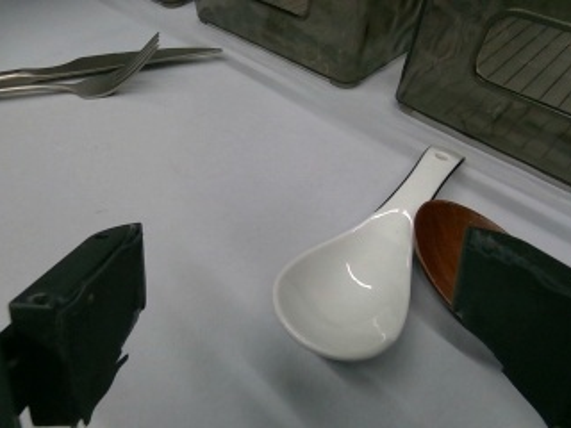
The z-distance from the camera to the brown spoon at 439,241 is 5.8 inches.
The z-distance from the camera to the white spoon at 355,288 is 5.5 inches.
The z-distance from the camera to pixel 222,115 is 8.5 inches.
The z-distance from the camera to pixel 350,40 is 8.5 inches.
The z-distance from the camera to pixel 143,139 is 7.9 inches.
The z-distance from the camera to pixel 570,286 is 2.7 inches.
